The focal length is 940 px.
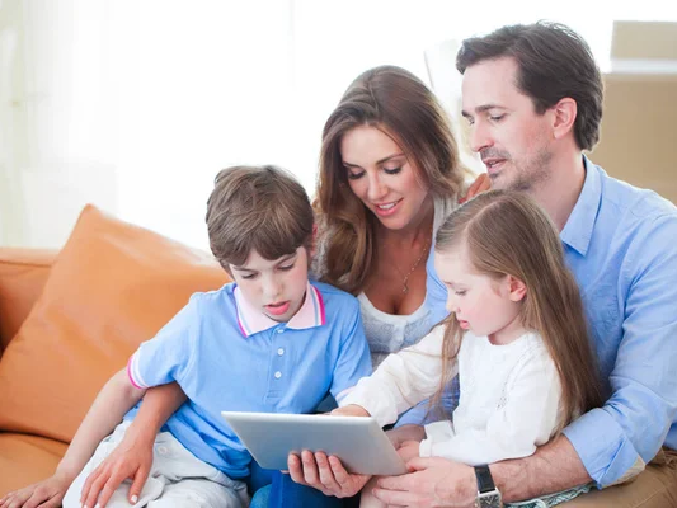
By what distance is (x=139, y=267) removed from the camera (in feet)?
7.45

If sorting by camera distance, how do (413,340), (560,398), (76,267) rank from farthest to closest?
(76,267) → (413,340) → (560,398)

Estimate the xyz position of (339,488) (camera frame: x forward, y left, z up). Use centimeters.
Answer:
(161, 0, -40)

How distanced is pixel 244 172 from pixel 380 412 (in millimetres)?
525

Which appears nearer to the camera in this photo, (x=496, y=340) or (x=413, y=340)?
(x=496, y=340)

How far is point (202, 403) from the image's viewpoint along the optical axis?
185 cm

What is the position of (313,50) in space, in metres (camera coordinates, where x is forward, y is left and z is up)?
(3.47, 0.09, 0.75)

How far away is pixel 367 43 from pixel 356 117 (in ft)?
5.17

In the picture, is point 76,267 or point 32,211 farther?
point 32,211

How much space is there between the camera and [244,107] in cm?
356

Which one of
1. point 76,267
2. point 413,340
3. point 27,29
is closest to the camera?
point 413,340

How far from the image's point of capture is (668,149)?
2.82m

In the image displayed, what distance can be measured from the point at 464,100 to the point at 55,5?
2250mm

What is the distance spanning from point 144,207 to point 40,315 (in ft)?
4.65

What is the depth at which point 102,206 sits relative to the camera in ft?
12.1

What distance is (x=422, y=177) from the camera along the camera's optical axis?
193 cm

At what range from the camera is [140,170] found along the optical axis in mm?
3648

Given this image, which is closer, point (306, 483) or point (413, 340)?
point (306, 483)

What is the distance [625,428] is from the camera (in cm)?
158

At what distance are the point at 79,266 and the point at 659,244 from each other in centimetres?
135

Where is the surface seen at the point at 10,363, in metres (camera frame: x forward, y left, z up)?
(2.25, 0.78, -0.26)

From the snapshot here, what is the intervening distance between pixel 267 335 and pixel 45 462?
0.62 meters

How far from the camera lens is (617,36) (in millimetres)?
2889
